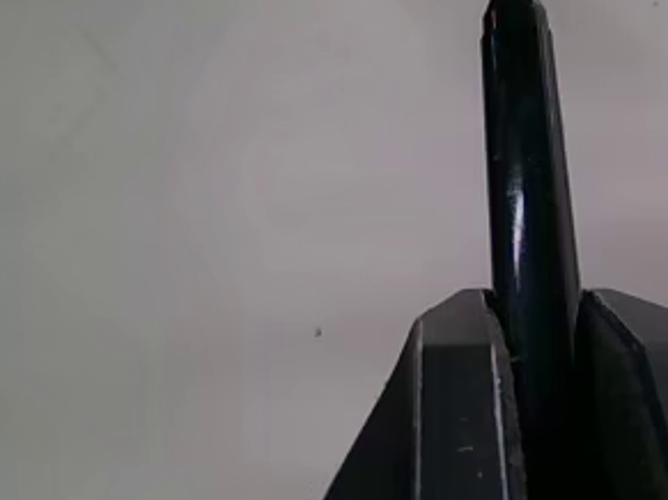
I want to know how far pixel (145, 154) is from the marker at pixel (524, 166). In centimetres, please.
Approx. 13.4 centimetres.
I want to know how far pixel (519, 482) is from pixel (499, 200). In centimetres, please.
Approx. 4.4 centimetres.
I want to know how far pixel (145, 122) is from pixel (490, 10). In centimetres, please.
Approx. 12.5 centimetres.
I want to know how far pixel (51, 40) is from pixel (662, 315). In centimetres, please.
Approx. 19.1 centimetres.
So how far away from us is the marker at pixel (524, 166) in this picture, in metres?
Approx. 0.100 metres.
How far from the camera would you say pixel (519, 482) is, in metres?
Approx. 0.063 metres.
